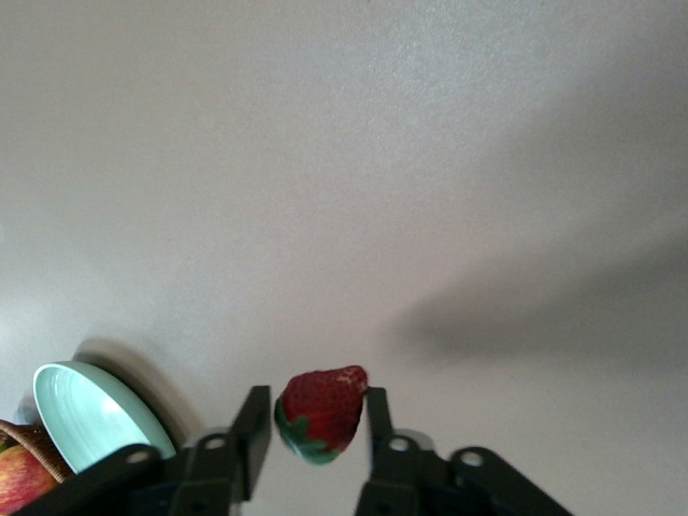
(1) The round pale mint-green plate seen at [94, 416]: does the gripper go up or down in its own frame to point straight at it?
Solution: down
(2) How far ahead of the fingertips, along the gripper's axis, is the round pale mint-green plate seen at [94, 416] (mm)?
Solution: about 204 mm
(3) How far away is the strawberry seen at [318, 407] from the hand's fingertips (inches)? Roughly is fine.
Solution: about 1 in
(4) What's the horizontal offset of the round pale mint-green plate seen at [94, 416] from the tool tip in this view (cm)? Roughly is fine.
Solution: left: 22 cm
